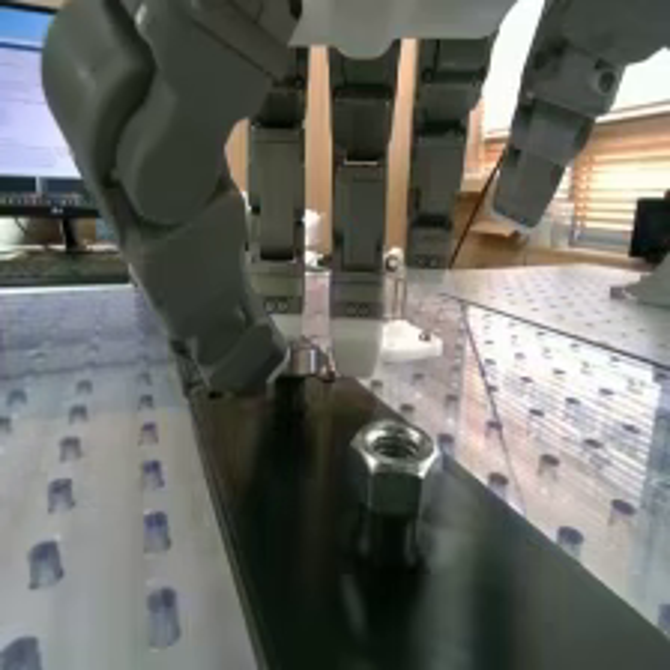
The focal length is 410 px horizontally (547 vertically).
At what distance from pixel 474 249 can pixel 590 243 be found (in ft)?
2.830

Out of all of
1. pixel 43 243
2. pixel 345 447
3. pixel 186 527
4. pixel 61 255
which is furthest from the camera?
pixel 43 243

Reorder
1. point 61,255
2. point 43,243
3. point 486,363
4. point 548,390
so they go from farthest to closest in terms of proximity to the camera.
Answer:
point 43,243
point 61,255
point 486,363
point 548,390

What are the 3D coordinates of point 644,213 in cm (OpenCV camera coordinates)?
(160.2, -47.4, 213.2)

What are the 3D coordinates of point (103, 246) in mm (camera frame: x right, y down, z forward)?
(-616, -171, 1062)

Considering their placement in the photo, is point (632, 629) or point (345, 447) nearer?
point (632, 629)

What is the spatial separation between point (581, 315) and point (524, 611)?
1.035 ft

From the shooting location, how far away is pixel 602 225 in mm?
2517

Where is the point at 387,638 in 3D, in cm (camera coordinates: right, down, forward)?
(0.9, 4.2, 7.4)

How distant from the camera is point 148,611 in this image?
86mm

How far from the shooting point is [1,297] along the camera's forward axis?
1.077ft

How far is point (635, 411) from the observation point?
0.589 ft

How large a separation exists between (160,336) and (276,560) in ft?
0.635

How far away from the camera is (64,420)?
0.513ft

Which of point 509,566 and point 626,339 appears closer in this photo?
point 509,566

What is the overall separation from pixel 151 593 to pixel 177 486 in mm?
36

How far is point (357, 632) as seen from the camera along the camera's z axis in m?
0.075

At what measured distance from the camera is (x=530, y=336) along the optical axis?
0.277 meters

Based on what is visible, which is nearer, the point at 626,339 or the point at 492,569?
the point at 492,569

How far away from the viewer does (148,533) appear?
4.19 inches

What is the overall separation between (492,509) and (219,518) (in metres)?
0.070

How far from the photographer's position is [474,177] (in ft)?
11.105

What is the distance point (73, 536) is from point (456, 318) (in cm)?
26.8
